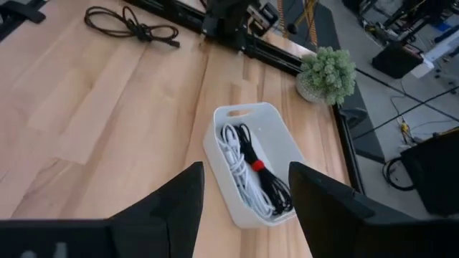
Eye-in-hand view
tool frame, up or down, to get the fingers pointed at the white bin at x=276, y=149 In the tool frame, pointing straight at the white bin at x=276, y=149 requires the gripper to move down.
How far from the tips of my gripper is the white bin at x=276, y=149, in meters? The fingertips are 0.347m from the white bin at x=276, y=149.
